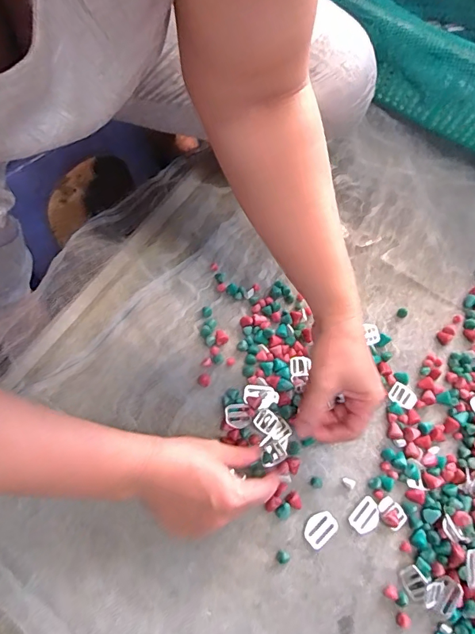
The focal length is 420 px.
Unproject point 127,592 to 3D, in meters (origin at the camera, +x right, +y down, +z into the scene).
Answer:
(-0.096, 0.242, 0.366)

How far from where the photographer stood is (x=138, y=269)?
47.6cm

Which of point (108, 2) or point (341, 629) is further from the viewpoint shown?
point (341, 629)

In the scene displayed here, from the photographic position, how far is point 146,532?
0.391 metres

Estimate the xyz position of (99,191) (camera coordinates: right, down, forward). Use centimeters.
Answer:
(-23.2, -21.2, 70.3)

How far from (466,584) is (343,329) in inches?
10.33

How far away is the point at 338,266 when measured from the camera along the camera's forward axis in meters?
0.350

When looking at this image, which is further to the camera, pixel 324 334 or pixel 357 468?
pixel 357 468

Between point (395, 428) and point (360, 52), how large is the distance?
1.223ft

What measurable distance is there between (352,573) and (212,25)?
45.3cm

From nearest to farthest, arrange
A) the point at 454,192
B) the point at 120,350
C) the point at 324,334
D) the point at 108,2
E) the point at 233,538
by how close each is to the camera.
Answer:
1. the point at 108,2
2. the point at 324,334
3. the point at 233,538
4. the point at 120,350
5. the point at 454,192

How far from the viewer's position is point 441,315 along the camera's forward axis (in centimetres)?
50.2

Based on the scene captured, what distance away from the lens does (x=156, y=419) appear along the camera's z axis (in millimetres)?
431

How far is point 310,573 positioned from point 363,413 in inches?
6.42

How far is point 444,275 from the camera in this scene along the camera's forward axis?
51.3 cm

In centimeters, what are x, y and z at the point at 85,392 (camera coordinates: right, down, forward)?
(-15.2, 7.6, 41.9)

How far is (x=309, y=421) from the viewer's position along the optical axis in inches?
14.67

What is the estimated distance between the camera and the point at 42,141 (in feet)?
0.648

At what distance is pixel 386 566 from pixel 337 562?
4.6 centimetres

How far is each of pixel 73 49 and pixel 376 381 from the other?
1.053 feet

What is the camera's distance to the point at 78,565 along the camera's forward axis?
36.9cm

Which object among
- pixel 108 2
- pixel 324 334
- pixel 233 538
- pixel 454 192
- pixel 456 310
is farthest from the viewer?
pixel 454 192
